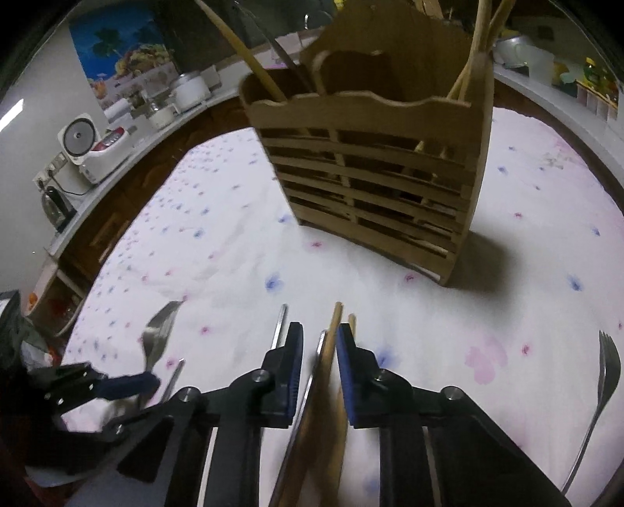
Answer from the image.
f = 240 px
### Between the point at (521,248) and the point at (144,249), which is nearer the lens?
the point at (521,248)

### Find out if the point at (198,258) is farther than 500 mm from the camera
no

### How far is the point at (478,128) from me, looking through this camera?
62 mm

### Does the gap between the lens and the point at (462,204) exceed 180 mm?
no

